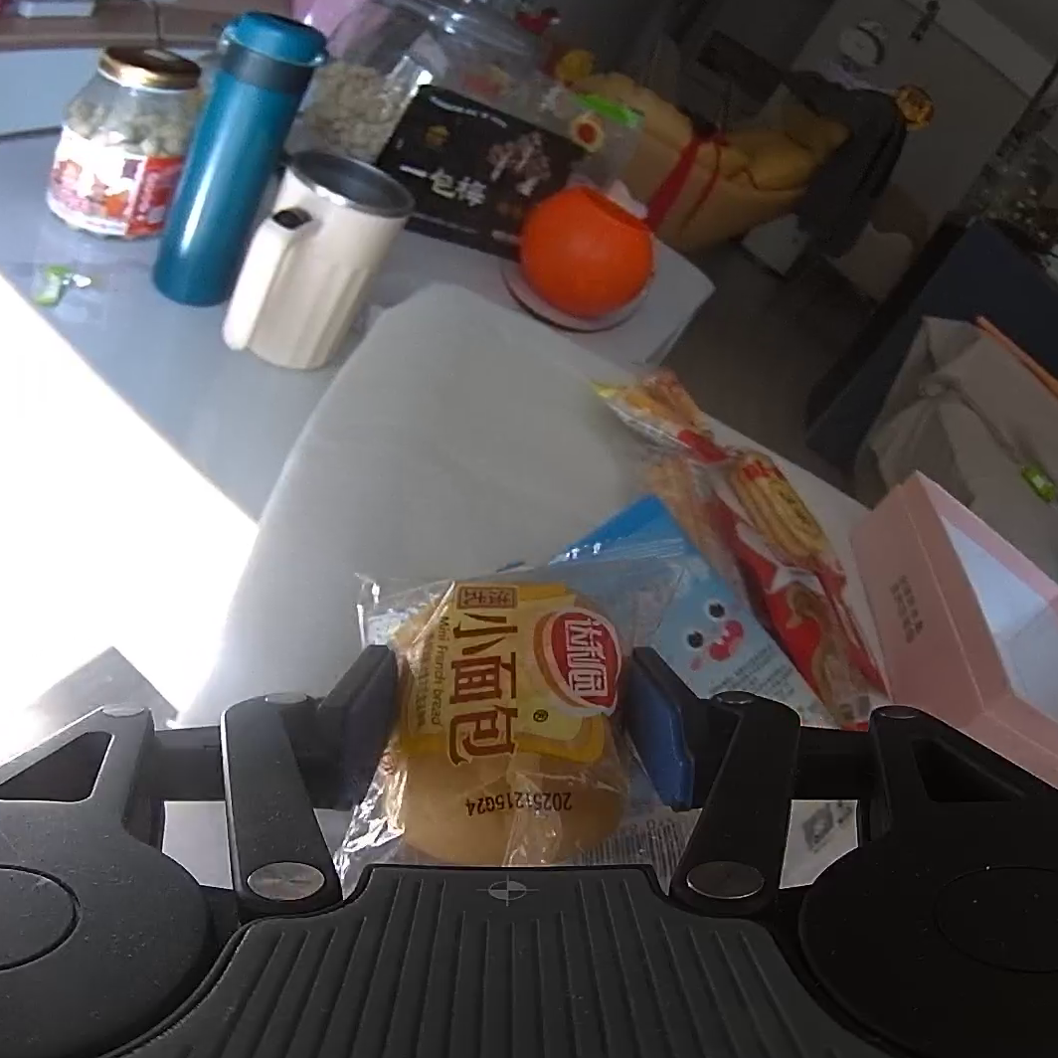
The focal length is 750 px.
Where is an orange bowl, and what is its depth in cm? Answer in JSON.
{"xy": [582, 249], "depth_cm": 75.9}
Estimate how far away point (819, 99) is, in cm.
177.8
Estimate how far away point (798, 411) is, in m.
2.359
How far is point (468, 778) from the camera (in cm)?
11.8
